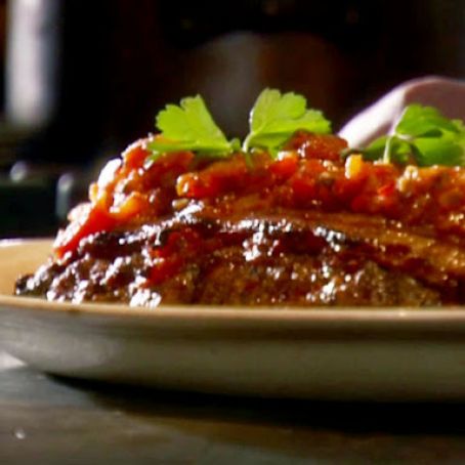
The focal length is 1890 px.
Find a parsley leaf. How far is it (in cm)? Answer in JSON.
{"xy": [189, 130], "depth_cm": 58.5}
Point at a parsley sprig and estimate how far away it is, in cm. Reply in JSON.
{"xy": [211, 136], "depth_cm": 58.5}
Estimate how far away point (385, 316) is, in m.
0.476
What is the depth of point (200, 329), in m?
0.487
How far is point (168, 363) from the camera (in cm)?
50.5
